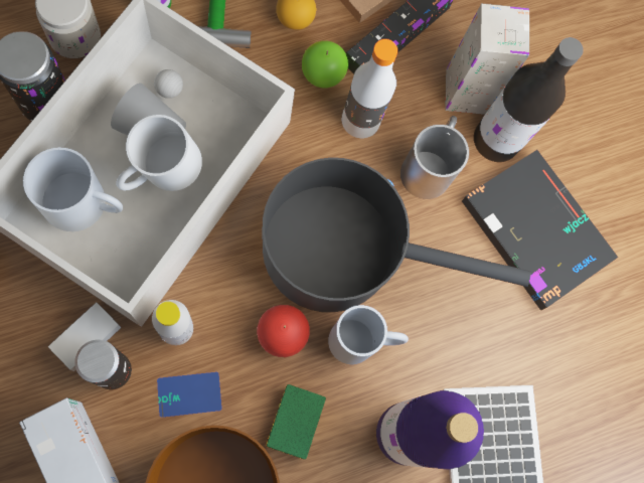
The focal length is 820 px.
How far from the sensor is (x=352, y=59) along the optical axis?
125.7 centimetres

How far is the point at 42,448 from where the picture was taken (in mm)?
1017

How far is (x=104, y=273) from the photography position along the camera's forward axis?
46.25 inches

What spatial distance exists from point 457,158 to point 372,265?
20.0 cm

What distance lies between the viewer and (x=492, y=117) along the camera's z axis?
1.186 metres

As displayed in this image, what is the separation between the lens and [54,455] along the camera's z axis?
101.6cm

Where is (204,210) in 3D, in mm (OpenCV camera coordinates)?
(-156, -41, 1090)

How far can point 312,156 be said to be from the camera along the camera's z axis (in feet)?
4.104

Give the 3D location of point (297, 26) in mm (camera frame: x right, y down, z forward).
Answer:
(-38, -332, 1268)

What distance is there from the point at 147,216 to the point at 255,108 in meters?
0.234

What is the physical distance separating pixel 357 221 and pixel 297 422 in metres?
0.308

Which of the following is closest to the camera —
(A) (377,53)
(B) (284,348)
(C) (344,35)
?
(A) (377,53)

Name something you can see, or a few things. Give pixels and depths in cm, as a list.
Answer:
- book (539, 228): 122.6 cm
- card (189, 394): 114.6 cm
- mug (161, 154): 115.8 cm
- jar (28, 71): 108.4 cm

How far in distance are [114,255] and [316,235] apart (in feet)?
0.965

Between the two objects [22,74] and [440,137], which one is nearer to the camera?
[22,74]

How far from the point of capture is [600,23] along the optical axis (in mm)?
1355

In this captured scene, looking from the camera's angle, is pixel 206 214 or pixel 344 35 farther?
pixel 344 35

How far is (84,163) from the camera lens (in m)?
1.137
